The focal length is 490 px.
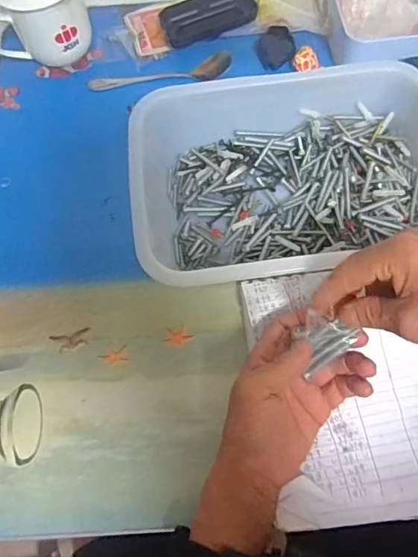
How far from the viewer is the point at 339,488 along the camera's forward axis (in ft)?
1.242

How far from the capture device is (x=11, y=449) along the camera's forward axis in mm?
408

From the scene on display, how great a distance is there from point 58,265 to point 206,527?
10.68 inches

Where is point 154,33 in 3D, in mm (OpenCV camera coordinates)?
(-65, -293, 575)

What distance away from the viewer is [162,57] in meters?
0.574

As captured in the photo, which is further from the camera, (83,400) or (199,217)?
(199,217)

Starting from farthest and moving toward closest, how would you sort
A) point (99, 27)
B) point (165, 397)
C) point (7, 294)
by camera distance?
point (99, 27) > point (7, 294) > point (165, 397)

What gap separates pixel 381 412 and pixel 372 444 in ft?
0.088

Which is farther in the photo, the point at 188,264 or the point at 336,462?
the point at 188,264

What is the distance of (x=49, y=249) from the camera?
48.1cm

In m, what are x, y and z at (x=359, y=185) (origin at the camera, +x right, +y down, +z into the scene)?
(0.147, -0.092, 0.474)

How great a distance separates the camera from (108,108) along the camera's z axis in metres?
0.545

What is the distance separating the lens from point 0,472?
1.312 ft

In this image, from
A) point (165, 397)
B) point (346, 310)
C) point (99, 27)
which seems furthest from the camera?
point (99, 27)

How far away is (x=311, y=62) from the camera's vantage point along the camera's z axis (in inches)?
21.10

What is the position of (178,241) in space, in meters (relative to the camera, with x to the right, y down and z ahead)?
(-0.030, -0.036, 0.471)

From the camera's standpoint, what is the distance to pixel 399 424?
39.5cm

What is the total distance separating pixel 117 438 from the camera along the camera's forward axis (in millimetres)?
406

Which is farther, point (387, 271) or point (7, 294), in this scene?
point (7, 294)

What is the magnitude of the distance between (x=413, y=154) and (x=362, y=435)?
0.271 metres

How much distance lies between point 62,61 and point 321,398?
18.02 inches

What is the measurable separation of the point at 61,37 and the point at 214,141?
7.93 inches

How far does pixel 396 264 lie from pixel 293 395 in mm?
135
